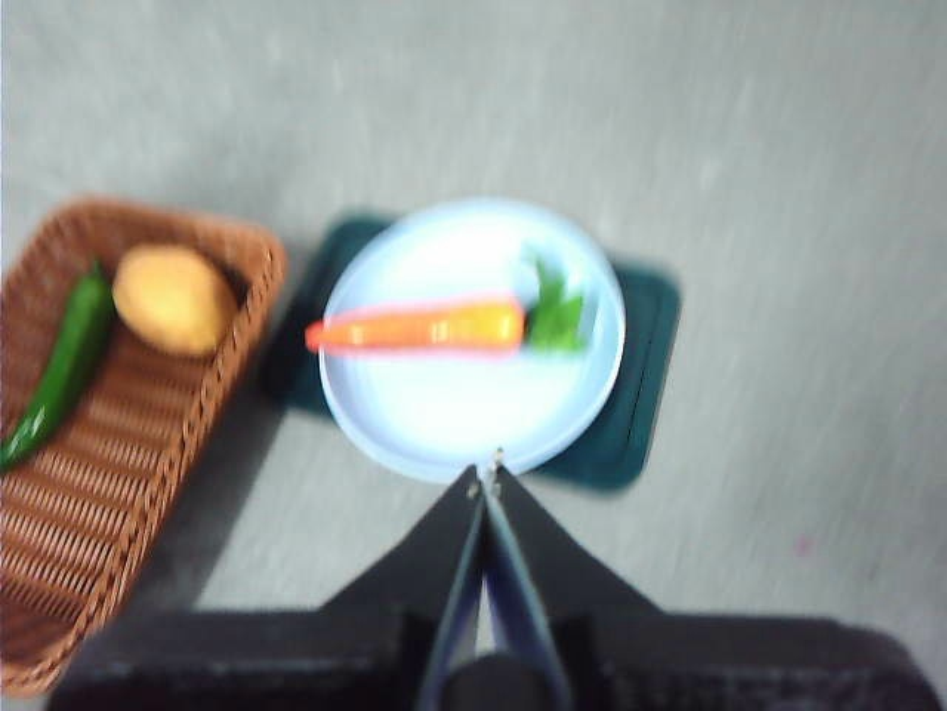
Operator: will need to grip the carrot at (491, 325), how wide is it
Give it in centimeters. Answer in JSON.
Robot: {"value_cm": 2.6}
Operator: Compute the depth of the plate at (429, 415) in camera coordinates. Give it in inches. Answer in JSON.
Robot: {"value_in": 17.2}
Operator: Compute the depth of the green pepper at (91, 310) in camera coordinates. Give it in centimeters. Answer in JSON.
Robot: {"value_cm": 46.0}
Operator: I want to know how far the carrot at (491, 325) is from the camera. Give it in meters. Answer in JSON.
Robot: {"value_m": 0.413}
